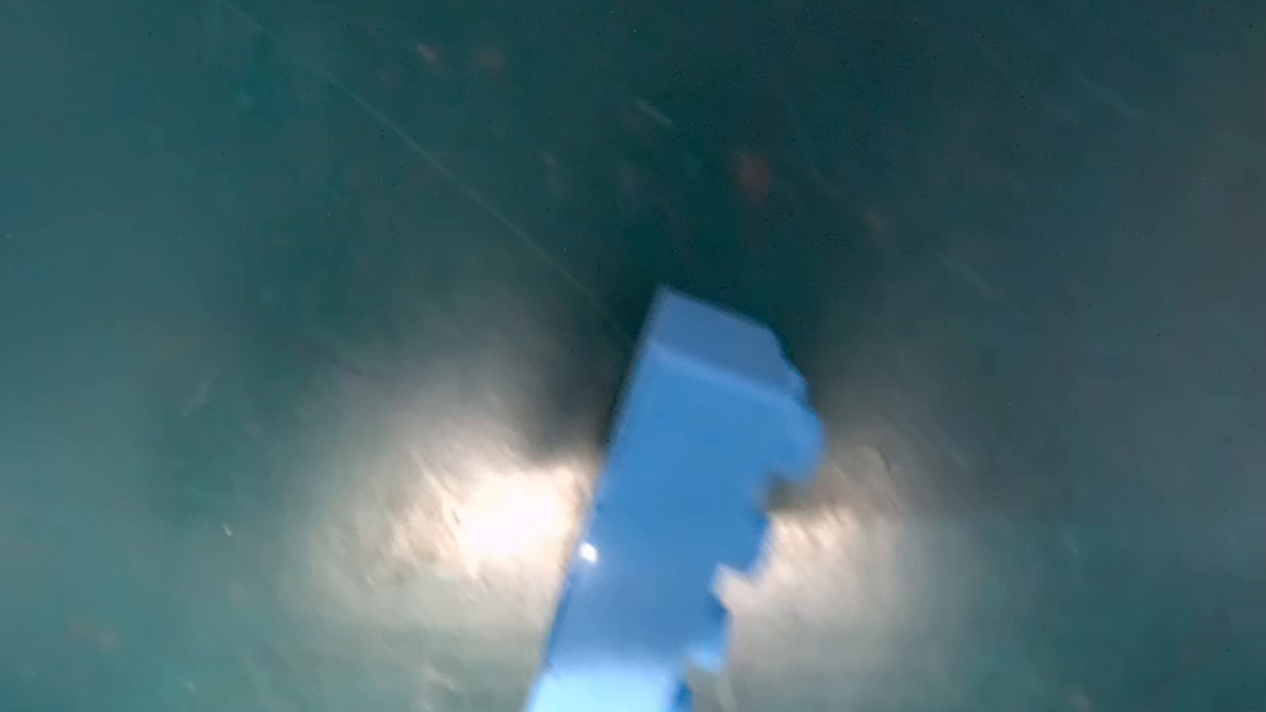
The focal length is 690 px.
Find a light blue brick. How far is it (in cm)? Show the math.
Position in the image: (669, 524)
Opposite edges: (586, 513), (754, 570)
Span in the image = sqrt((754 - 586)**2 + (570 - 513)**2) = 177 px
True span ~ 2.4 cm
Distance from the camera = focal length * true span / span in the image = 690 * 2.4 / 177 = 9.4 cm
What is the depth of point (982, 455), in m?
0.115
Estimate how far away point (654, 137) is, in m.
0.108
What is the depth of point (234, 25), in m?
0.113
